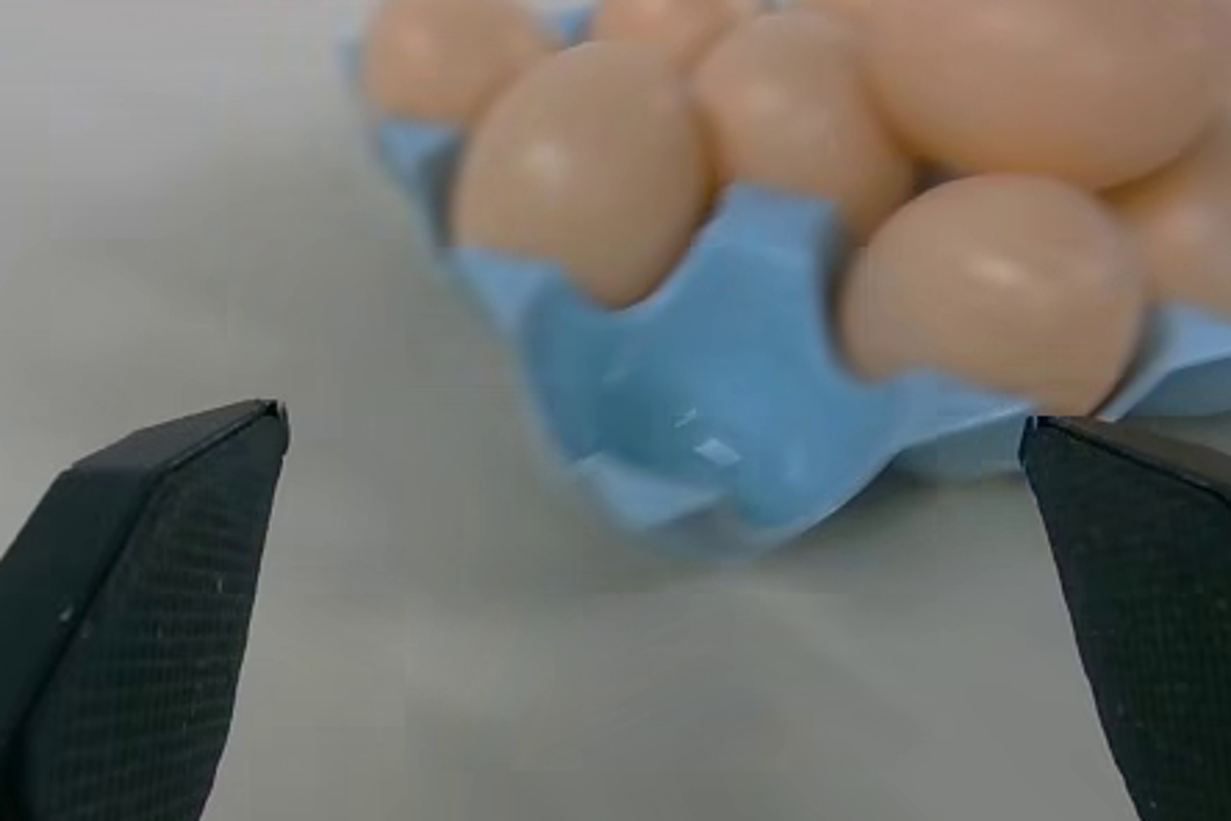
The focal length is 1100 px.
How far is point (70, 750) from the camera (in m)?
0.062
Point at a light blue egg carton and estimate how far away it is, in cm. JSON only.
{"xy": [697, 386], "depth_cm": 16.3}
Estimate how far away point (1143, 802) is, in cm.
8.1
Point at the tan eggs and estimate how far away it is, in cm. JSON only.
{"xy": [586, 165], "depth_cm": 17.0}
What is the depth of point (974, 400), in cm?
14.9
